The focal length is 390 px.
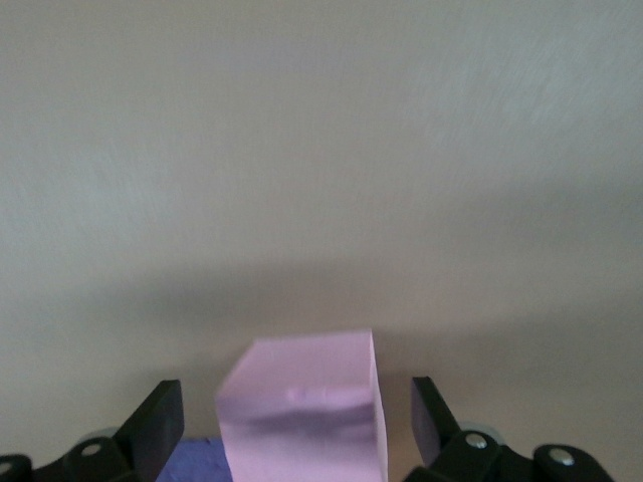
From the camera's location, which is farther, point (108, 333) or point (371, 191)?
point (108, 333)

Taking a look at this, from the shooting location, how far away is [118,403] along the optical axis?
0.747ft

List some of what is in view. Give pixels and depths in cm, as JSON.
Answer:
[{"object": "pink block", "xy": [305, 407], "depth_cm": 14.2}]

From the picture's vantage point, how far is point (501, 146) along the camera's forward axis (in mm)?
185

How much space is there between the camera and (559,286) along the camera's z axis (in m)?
0.19

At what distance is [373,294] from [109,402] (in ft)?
0.56

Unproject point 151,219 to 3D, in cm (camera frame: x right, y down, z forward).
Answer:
(-9.4, -1.3, 21.0)

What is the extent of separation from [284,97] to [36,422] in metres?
0.24

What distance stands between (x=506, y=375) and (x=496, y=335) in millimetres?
22

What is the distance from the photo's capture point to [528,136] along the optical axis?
18.3 cm

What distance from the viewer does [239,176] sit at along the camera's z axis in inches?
7.92

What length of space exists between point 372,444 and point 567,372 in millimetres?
119

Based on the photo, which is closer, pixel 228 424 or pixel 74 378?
pixel 228 424

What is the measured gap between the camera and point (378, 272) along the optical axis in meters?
0.20

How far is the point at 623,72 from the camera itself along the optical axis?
175 millimetres

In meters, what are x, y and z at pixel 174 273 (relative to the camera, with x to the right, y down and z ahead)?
(-0.082, 0.017, 0.212)

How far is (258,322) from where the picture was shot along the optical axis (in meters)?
0.21

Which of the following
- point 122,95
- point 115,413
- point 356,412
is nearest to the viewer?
point 356,412
